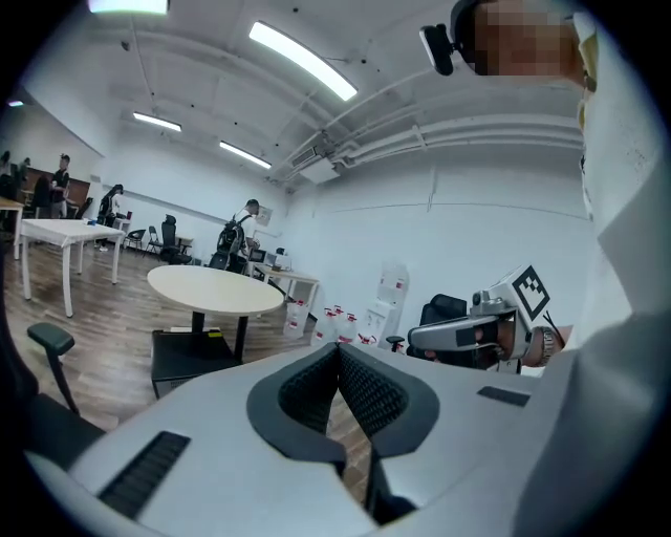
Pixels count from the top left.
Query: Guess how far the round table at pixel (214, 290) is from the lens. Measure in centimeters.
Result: about 92.8 cm
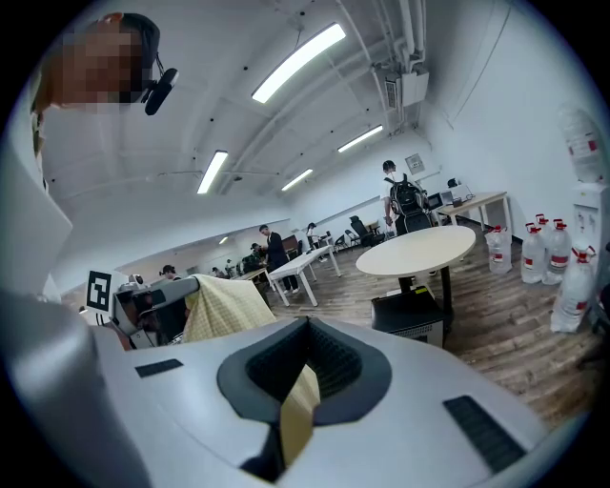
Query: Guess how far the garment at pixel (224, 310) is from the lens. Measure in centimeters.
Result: about 21.0 cm
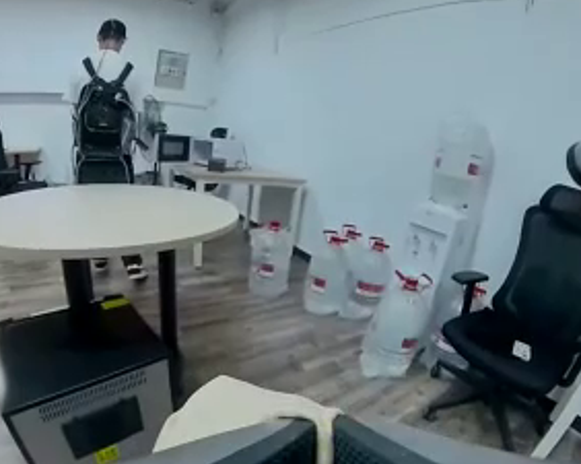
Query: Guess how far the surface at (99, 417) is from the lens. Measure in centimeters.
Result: about 70.4 cm
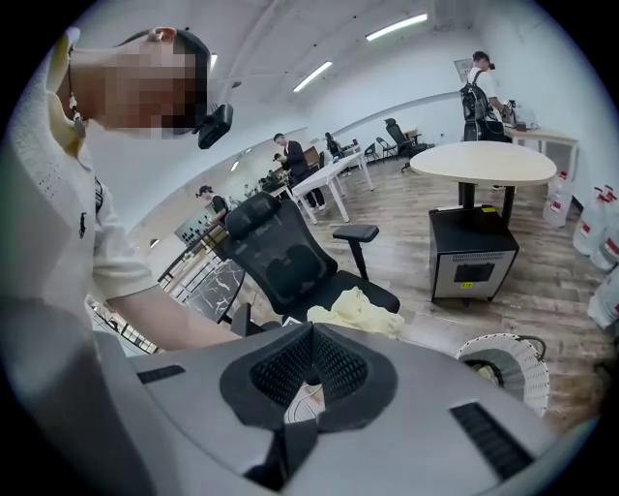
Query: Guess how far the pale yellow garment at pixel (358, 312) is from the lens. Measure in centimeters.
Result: about 52.3 cm
